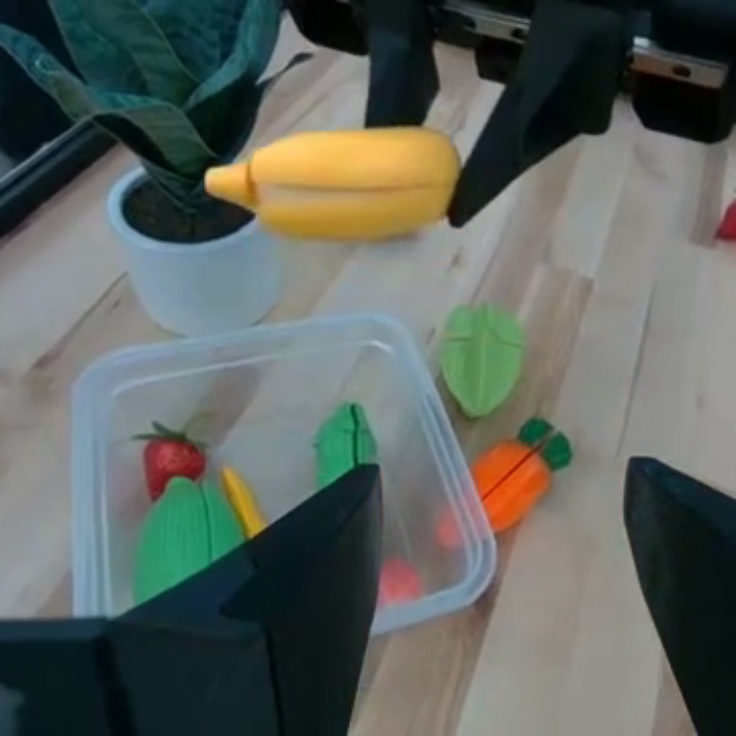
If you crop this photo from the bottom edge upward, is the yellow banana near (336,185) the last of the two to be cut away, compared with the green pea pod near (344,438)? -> Yes
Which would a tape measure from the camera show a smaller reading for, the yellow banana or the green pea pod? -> The yellow banana
